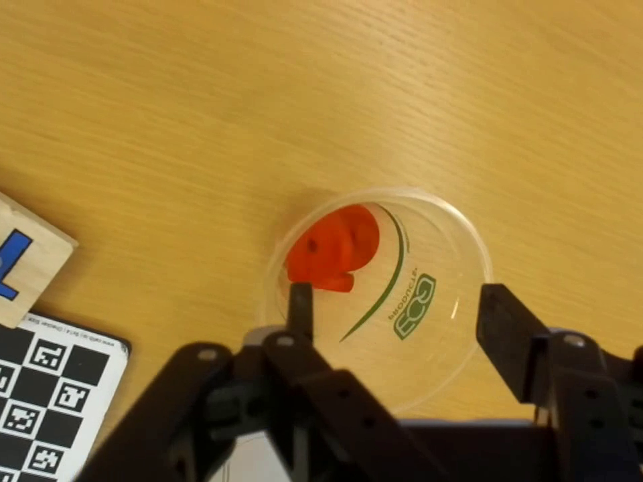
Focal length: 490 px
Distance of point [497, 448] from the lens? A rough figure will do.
9cm

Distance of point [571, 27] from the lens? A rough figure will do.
29cm

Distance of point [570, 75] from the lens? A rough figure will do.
29cm

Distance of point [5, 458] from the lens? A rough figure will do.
27cm

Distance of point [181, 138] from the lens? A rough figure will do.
26cm

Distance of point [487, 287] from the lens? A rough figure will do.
16cm

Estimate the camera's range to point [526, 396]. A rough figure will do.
14cm

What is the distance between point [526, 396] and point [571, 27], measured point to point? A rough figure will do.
24cm

